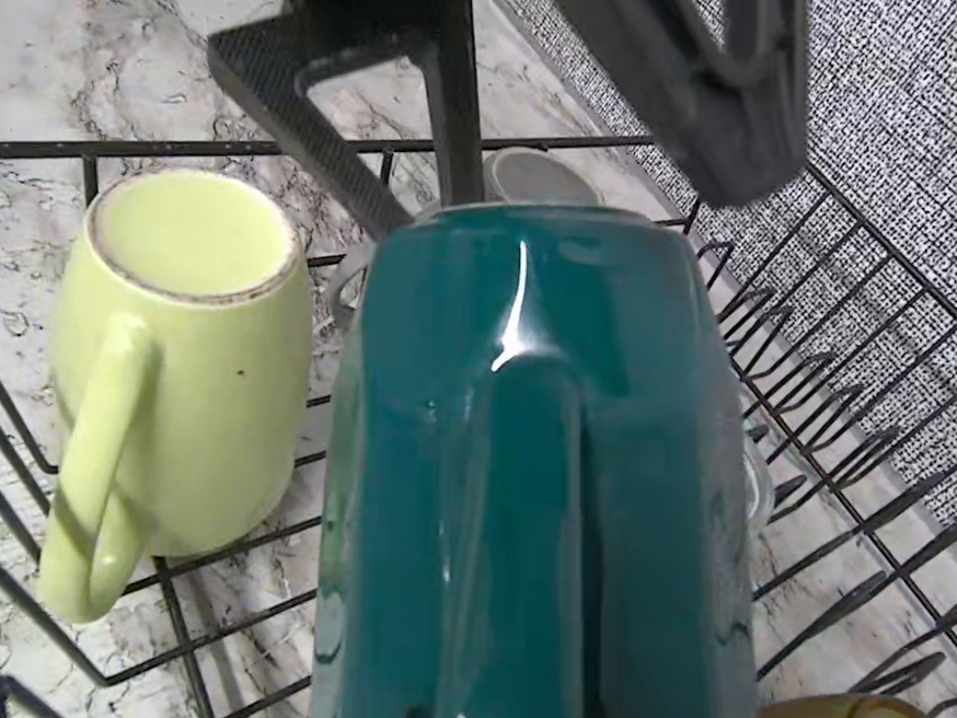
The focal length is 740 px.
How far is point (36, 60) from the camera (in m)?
0.450
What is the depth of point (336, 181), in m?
0.168
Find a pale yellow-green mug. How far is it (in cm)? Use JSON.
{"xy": [184, 301], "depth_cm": 19.4}
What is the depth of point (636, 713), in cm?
8.3
